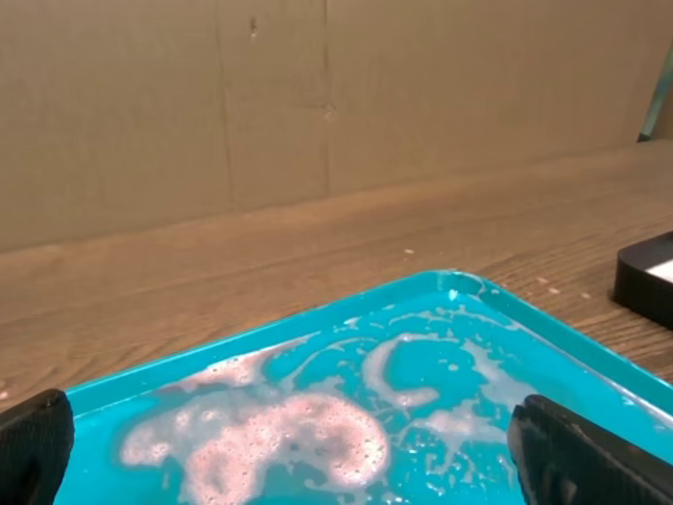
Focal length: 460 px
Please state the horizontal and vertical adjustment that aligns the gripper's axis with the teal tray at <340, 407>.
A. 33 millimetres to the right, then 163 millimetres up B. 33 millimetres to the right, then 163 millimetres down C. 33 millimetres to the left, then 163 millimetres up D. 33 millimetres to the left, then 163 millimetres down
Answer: B
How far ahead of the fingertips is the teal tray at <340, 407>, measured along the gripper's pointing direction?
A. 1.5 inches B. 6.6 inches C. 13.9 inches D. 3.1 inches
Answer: B
